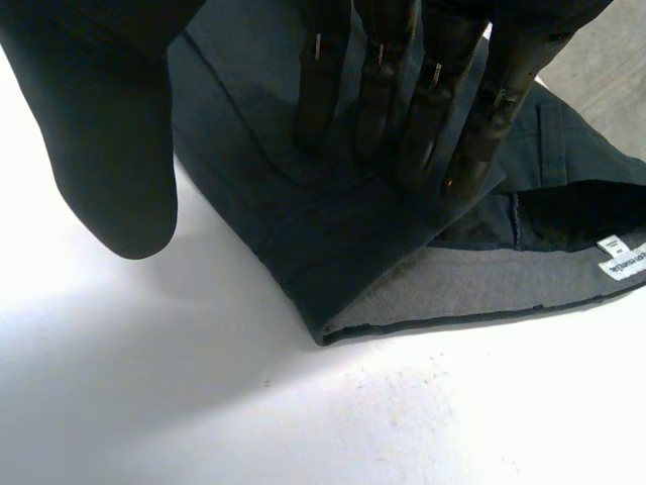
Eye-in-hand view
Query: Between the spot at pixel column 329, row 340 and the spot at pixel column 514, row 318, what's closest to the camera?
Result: the spot at pixel column 329, row 340
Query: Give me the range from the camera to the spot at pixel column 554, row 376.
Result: 21.3 centimetres
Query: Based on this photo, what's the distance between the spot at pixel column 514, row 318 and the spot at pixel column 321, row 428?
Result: 13.7 centimetres
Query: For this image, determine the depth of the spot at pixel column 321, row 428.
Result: 13.1 centimetres
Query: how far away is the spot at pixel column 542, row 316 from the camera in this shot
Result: 23.3 centimetres
